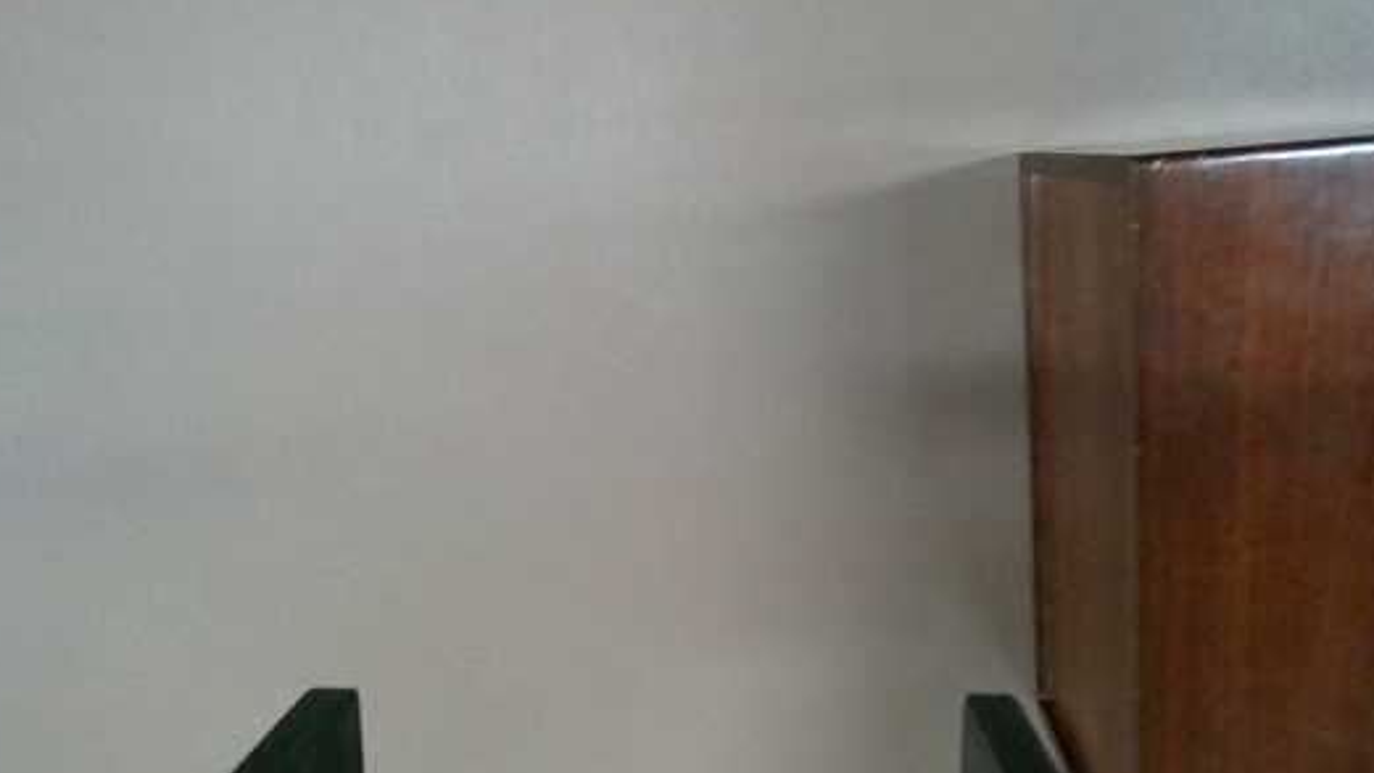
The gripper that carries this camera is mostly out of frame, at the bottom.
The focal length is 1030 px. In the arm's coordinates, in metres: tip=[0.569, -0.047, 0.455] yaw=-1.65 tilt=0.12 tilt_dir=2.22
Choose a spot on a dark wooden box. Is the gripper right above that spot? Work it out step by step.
Dark wooden box: pixel (1293, 344)
Where the gripper would land: (776, 337)
Offset right in the image ≈ 0.206 m
Offset up in the image ≈ 0.027 m
Image right, in the arm's axes = (cos(yaw), sin(yaw)) = (cos(-1.65), sin(-1.65)) = (-0.079, -0.997)
Image up, in the arm's axes = (-sin(yaw), cos(yaw)) = (0.997, -0.079)
Move = offset right × image right + offset up × image up = 0.206 × (-0.079, -0.997) + 0.027 × (0.997, -0.079) = (0.011, -0.208) m
Goal = tip + move = (0.569, -0.047) + (0.011, -0.208) = (0.580, -0.255) m
Length of the move = √(0.011² + (-0.208)²) = 0.208 m
Lined up (within 0.02 m)? 0.208 ≥ 0.02, so no
